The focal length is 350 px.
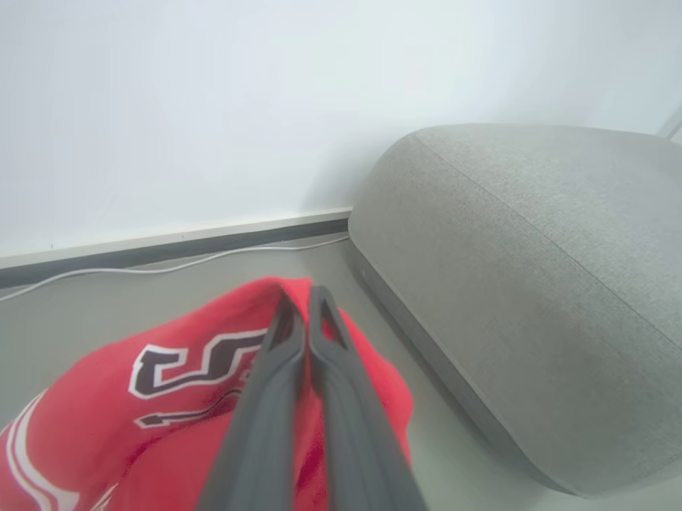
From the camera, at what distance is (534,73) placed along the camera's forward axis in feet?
2.754

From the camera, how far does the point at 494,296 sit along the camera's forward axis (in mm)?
460

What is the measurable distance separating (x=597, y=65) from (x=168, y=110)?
3.489 ft

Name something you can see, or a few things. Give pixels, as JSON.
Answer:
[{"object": "red clothing", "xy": [157, 398]}]

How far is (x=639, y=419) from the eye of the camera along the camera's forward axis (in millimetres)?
350

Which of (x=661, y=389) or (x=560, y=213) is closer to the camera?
(x=661, y=389)

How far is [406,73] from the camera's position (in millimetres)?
668

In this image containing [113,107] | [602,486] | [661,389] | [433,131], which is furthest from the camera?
[433,131]

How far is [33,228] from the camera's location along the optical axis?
0.501 meters

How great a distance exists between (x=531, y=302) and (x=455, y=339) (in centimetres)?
13.3

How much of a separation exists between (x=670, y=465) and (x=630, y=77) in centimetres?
115.9

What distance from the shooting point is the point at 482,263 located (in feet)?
1.549

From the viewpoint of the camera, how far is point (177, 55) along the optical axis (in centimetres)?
45.3

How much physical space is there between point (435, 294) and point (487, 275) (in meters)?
0.093

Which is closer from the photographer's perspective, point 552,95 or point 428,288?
point 428,288

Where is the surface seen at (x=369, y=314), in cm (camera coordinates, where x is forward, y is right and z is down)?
(72.3, 5.9, 12.4)

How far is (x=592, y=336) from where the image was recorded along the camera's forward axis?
378 millimetres

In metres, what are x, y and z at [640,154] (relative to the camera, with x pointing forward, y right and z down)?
(0.657, 0.550, -0.186)
